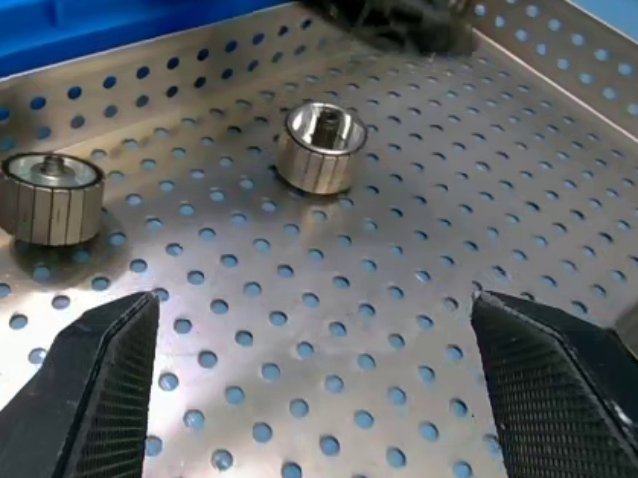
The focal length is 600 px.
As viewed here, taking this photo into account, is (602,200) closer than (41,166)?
No

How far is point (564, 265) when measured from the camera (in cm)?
25.3

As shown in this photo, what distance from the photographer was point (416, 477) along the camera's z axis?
18.1 centimetres

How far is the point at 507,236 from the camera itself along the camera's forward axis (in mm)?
256

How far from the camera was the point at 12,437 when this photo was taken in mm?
60

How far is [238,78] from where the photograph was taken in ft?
0.92

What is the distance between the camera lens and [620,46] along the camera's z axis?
33.2 centimetres

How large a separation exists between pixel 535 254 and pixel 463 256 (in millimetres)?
31

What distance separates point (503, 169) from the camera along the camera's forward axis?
284 millimetres

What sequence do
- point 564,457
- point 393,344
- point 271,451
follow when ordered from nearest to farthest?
point 564,457 → point 271,451 → point 393,344

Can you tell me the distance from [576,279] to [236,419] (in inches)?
5.89

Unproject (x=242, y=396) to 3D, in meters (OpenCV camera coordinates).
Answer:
(-0.024, 0.049, 0.185)

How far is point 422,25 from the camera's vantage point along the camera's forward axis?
0.21 meters

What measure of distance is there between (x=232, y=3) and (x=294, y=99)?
0.171ft

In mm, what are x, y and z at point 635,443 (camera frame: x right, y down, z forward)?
(33, 22, 66)

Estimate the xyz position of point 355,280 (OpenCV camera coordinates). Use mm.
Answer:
(13, 16, 225)

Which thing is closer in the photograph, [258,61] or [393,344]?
[393,344]

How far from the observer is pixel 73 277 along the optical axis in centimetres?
19.8

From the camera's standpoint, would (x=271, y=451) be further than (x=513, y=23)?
No

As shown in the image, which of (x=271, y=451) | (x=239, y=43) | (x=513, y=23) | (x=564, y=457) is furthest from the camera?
(x=513, y=23)

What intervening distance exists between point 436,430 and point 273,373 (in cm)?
5.4

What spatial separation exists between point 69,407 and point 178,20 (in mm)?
227

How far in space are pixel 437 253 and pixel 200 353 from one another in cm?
10.4
